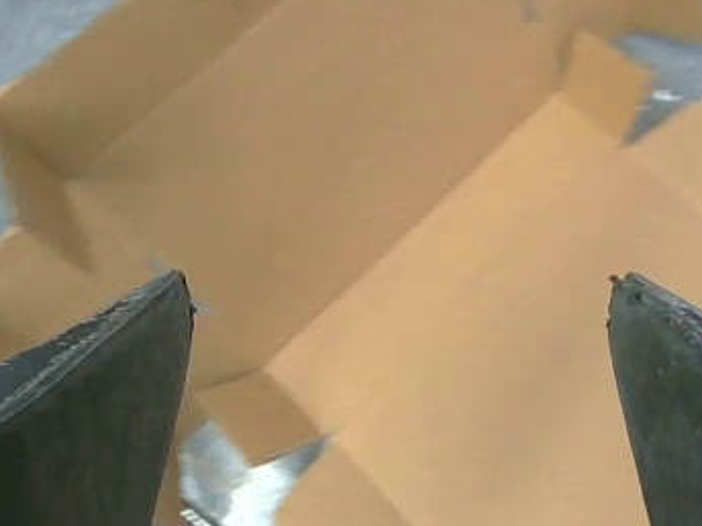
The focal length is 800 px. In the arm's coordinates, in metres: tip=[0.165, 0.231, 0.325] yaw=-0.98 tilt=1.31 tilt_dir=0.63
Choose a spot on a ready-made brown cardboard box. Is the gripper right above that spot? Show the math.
Ready-made brown cardboard box: at (368, 141)
Where the gripper would land: (468, 466)
Error right in the picture ~ -0.047 m
Error up in the picture ~ 0.163 m
Picture right, in the arm's axes = (cos(yaw), sin(yaw)) = (cos(-0.98), sin(-0.98)) = (0.557, -0.830)
Picture up, in the arm's axes = (-sin(yaw), cos(yaw)) = (0.830, 0.557)
Move = error right * picture right + error up * picture up = -0.047 * (0.557, -0.830) + 0.163 * (0.830, 0.557) = (0.109, 0.130) m
New position = tip + move = (0.165, 0.231) + (0.109, 0.130) = (0.274, 0.361) m
Length of the move = sqrt(0.109**2 + 0.130**2) = 0.170 m
Lined up (within 0.02 m)? 0.170 >= 0.02, so no
